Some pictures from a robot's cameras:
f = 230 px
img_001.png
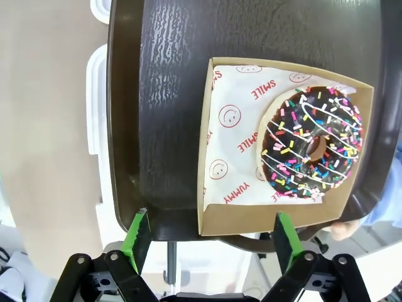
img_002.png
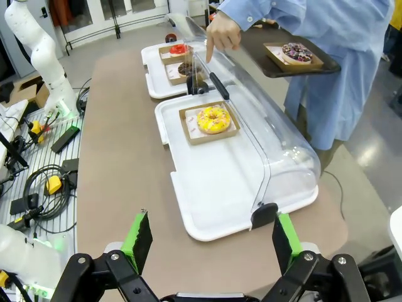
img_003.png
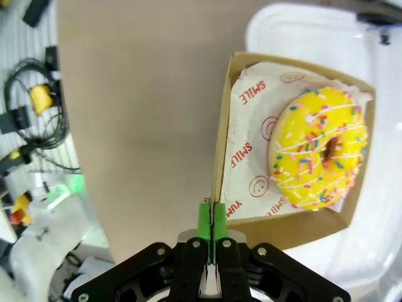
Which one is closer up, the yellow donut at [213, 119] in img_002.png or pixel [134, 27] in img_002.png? yellow donut at [213, 119] in img_002.png
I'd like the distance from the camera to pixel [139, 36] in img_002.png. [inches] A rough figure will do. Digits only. 132
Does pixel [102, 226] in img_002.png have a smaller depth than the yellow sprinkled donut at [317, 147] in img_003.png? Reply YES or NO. NO
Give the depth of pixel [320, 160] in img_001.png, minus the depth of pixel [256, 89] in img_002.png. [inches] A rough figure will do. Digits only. -11
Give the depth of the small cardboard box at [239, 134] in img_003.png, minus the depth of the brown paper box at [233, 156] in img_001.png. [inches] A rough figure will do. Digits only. -1
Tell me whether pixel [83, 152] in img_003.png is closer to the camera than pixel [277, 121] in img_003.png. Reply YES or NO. NO
